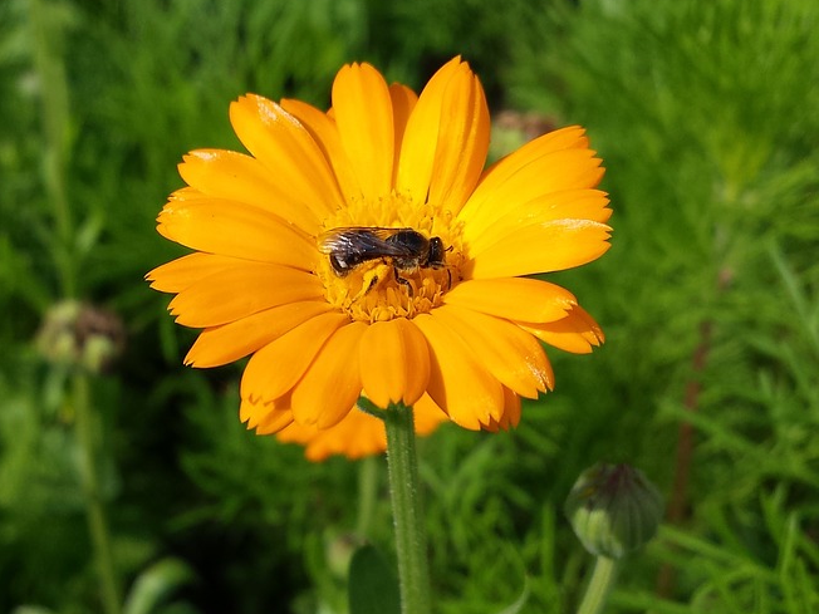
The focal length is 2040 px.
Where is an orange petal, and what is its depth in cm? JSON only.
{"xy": [234, 229], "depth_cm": 22.9}
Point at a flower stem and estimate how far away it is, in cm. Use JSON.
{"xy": [68, 258], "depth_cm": 37.6}
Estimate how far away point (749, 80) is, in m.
0.330
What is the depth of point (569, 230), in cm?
21.8
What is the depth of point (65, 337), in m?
0.351
